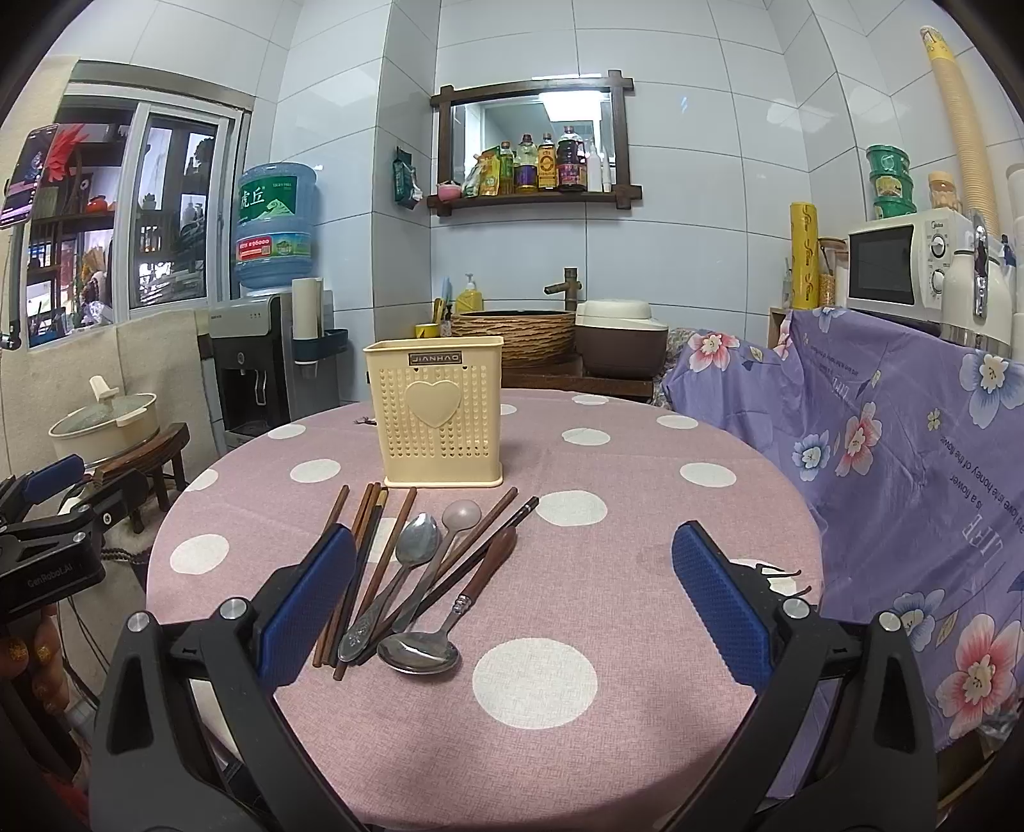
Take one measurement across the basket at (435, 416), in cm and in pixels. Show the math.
True span ≈ 13.2 cm
Edges: (374, 414), (500, 411)
Span in pixels = sqrt((500 - 374)^2 + (414 - 411)^2) = 126 px
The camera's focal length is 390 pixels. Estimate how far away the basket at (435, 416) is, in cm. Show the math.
Depth = focal length * true span / span in pixels = 390 * 13.2 / 126 = 40.9 cm
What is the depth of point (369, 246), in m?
1.049
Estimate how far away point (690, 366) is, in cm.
88.1
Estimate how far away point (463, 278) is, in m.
1.416
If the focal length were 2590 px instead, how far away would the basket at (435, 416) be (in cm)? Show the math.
Depth = focal length * true span / span in pixels = 2590 * 13.2 / 126 = 271.3 cm
